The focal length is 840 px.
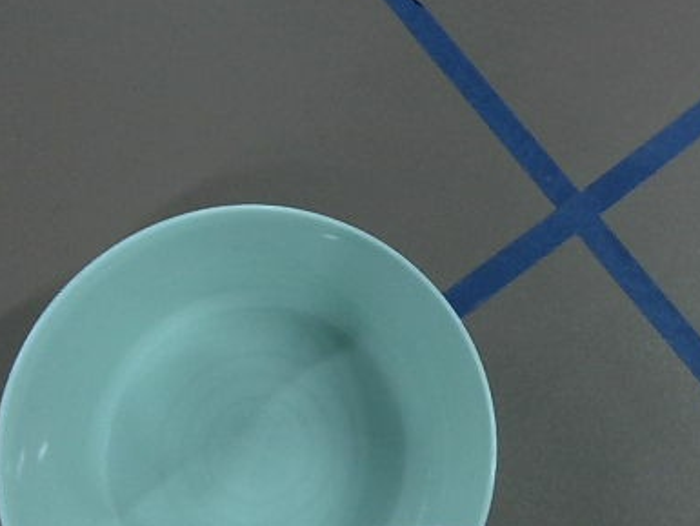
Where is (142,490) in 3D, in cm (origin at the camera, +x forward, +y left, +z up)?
(23.8, 5.9, -6.5)

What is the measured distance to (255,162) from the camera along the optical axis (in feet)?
0.894

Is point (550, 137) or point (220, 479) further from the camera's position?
point (550, 137)

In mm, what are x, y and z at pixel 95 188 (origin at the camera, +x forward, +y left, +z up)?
(267, 80, 23)

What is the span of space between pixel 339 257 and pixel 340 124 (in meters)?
0.065

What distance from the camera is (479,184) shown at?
0.275 m

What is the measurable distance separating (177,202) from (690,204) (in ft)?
0.551

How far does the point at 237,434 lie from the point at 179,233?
0.208ft

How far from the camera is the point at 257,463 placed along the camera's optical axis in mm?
243

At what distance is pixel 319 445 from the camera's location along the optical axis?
0.803ft

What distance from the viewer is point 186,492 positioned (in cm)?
23.9

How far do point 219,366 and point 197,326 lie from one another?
0.014 metres

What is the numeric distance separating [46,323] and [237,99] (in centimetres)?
10.5

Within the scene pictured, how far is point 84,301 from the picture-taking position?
0.711ft

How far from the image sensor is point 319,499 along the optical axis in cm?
24.0

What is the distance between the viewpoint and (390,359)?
9.60 inches

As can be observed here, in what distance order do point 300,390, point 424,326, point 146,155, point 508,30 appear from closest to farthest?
1. point 424,326
2. point 300,390
3. point 146,155
4. point 508,30

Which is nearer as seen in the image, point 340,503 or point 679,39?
point 340,503

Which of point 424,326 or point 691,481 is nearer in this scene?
point 424,326

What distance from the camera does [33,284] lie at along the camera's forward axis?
0.257 metres

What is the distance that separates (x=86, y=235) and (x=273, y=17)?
0.097 m

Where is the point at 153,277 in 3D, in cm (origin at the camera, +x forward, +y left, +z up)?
(23.0, 5.3, -0.4)

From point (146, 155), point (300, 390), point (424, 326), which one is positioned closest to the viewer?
point (424, 326)
